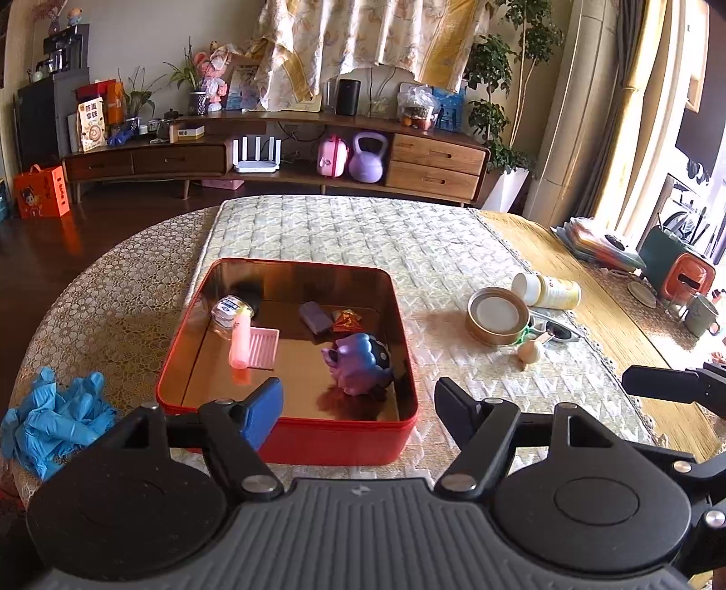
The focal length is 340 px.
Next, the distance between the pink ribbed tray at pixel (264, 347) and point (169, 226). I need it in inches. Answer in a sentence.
Between the pink ribbed tray at pixel (264, 347) and point (169, 226), the distance is 13.5 in.
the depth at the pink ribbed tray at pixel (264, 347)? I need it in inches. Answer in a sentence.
The estimated depth of the pink ribbed tray at pixel (264, 347) from the camera is 12.1 in.
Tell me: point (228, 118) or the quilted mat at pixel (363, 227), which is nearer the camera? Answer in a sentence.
From the camera's viewpoint, the closer of point (228, 118) and the quilted mat at pixel (363, 227) is the quilted mat at pixel (363, 227).
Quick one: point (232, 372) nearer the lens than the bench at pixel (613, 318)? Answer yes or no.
Yes.
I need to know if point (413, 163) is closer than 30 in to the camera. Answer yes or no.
No.
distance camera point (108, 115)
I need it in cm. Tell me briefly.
The depth of point (108, 115) is 144.9 cm.
